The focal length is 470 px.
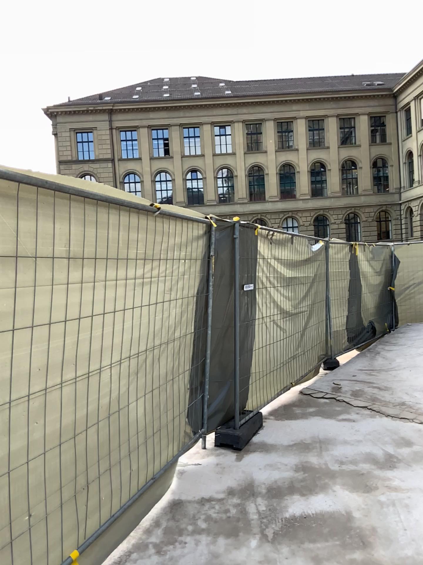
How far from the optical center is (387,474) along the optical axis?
346 cm

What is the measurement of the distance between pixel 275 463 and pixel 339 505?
2.48ft

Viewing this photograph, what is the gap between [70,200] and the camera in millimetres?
2188

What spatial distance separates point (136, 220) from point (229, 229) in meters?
1.43

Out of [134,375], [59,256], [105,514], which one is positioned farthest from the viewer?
[134,375]

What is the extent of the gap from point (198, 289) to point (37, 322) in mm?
1964

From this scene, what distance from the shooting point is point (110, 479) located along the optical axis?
2650 millimetres

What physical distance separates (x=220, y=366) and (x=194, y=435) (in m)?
0.63

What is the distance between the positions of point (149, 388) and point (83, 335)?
0.90 metres

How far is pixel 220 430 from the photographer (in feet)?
13.8

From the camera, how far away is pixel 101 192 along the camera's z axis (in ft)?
7.82

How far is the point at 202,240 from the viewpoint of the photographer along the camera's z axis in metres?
3.83

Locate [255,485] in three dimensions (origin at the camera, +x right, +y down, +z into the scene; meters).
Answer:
(0.31, 1.45, 3.33)

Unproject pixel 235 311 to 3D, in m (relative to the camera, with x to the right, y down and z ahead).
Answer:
(0.21, 0.28, 4.28)

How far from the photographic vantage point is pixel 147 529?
279cm

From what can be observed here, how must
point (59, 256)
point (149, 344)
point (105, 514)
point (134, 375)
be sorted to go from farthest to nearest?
point (149, 344) → point (134, 375) → point (105, 514) → point (59, 256)

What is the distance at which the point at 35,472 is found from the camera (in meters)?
2.07

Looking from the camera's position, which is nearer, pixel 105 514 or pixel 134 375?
pixel 105 514

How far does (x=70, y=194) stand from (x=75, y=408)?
3.42 ft

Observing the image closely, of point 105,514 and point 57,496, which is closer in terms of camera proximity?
point 57,496

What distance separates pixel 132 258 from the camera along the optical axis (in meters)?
2.77

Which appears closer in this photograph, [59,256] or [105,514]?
[59,256]

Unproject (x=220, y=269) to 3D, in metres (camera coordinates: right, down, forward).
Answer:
(0.07, -0.10, 4.07)
